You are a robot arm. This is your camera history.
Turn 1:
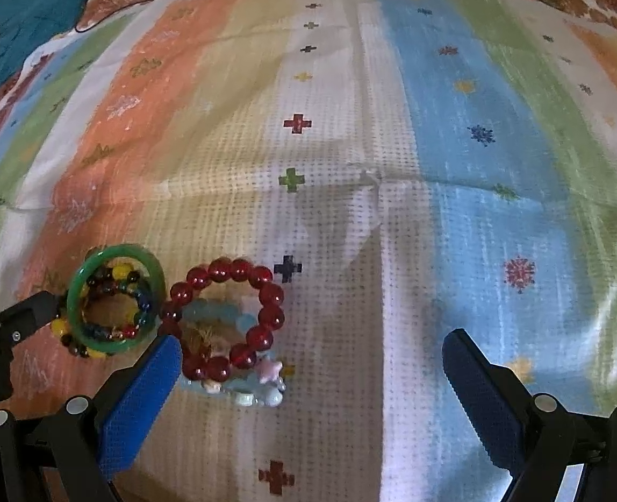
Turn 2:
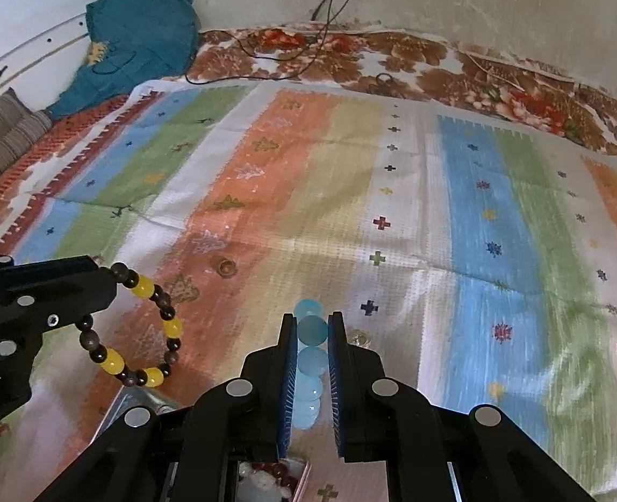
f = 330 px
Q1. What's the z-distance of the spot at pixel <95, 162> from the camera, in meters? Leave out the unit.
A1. 0.497

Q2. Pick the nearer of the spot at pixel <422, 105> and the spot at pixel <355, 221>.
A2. spot at pixel <355, 221>

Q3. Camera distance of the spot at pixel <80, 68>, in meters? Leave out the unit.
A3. 0.702

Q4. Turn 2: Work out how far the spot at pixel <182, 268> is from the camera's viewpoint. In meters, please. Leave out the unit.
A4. 0.343

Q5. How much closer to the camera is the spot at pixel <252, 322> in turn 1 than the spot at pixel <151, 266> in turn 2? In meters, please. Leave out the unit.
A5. 0.170

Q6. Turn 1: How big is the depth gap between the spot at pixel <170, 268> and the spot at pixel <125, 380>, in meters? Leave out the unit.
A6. 0.116

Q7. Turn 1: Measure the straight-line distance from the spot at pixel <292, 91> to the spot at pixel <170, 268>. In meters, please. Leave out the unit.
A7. 0.169

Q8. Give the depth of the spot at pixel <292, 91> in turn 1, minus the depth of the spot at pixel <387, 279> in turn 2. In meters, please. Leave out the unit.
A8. -0.076

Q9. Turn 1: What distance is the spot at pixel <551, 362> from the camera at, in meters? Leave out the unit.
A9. 0.145

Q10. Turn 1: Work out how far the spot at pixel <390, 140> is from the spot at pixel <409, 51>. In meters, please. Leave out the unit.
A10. 0.135

